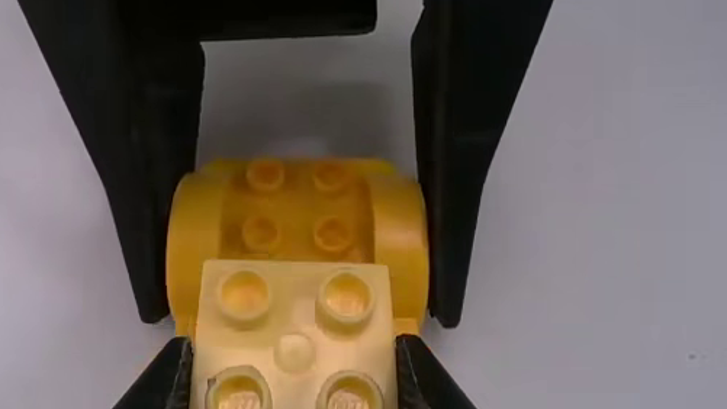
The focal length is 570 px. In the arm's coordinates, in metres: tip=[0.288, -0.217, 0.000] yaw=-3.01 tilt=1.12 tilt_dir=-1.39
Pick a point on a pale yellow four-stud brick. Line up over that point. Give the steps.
Pale yellow four-stud brick: at (293, 354)
Where the gripper would land: (283, 372)
Gap right in the picture ≈ 0.002 m
Gap up in the picture ≈ 0.001 m
Picture right, in the arm's axes = (cos(yaw), sin(yaw)) = (cos(-3.01), sin(-3.01)) = (-0.991, -0.131)
Picture up, in the arm's axes = (-sin(yaw), cos(yaw)) = (0.131, -0.991)
Move = gap right · picture right + gap up · picture up = 0.002 · (-0.991, -0.131) + 0.001 · (0.131, -0.991) = (-0.002, -0.001) m
Target = tip + move = (0.288, -0.217) + (-0.002, -0.001) = (0.286, -0.218) m
Distance to move = √((-0.002)² + (-0.001)²) = 0.002 m
Lined up already (within 0.02 m)? 0.002 < 0.02, so yes
